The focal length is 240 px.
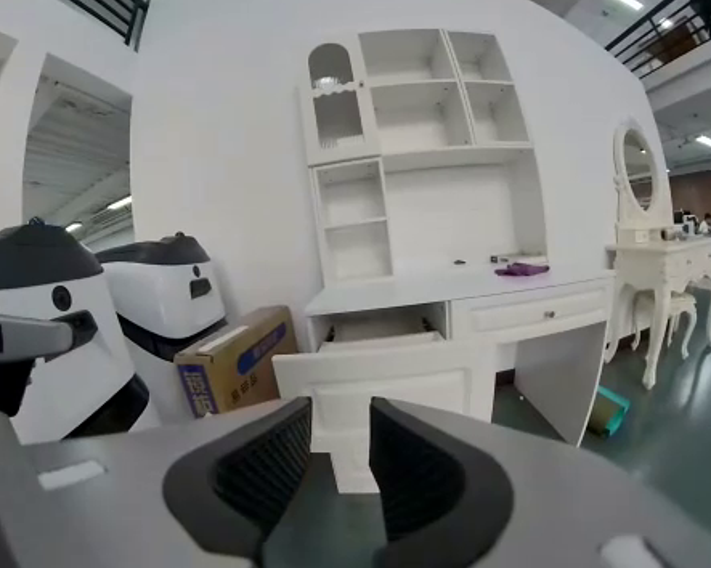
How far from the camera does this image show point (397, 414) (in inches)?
3.47

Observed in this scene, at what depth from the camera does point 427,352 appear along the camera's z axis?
0.373 metres

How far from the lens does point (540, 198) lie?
0.896 meters

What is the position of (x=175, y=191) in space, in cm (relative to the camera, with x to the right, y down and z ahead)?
(-106.3, -55.0, 117.6)

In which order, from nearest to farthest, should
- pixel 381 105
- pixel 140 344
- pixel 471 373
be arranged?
pixel 471 373 < pixel 140 344 < pixel 381 105

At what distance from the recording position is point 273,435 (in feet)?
0.243

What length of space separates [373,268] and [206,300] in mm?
798

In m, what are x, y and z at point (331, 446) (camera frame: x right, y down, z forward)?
(-0.044, 0.317, 0.418)

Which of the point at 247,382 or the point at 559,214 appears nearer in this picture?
the point at 247,382

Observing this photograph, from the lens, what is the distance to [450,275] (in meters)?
0.909

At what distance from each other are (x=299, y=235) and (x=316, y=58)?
2.746 ft

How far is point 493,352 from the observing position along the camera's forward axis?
368mm

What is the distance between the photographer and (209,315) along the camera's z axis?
964mm

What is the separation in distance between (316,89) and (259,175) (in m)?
0.515

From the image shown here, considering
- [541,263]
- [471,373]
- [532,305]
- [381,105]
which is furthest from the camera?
[381,105]

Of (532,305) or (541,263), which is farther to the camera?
(541,263)

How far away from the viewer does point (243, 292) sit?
1.226 metres

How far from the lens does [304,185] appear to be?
1.127m

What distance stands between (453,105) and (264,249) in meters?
1.153

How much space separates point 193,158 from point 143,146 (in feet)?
1.665

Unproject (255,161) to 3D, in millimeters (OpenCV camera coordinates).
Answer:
(-514, -642, 1122)

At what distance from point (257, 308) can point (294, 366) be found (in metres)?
0.848

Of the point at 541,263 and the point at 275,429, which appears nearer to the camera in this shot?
the point at 275,429
